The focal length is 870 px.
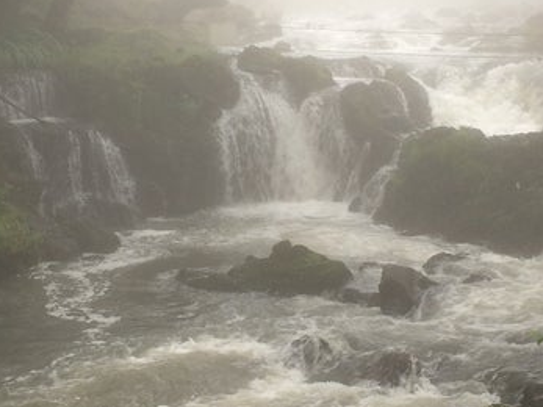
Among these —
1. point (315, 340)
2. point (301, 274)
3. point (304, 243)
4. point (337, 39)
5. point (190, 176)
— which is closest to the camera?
point (315, 340)

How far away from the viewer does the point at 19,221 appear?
22498 millimetres

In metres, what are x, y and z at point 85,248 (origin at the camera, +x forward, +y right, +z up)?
(23.30, -4.93, -1.18)

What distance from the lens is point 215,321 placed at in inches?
693

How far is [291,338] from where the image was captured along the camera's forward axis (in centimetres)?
1616

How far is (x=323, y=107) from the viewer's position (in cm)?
3161

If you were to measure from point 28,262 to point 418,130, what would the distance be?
589 inches

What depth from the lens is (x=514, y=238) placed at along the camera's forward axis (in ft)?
75.9

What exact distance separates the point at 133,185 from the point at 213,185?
2997mm

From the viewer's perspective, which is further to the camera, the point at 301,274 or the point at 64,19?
the point at 64,19

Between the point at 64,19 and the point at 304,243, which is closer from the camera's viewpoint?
the point at 304,243

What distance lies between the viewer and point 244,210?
2942 cm

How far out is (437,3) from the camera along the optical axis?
72498 millimetres

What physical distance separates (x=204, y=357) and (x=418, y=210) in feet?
40.5

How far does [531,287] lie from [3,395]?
11501 millimetres

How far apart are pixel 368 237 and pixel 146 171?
7.83m

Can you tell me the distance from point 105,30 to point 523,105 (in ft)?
59.2

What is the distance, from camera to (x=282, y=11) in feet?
217

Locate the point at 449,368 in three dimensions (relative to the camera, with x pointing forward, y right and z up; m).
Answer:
(14.58, 3.02, -2.80)

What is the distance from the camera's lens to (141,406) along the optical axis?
43.5 ft

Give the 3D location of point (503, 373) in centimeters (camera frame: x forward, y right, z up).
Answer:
(1390, 375, -275)

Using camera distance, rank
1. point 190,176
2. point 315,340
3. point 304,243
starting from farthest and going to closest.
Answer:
point 190,176 → point 304,243 → point 315,340
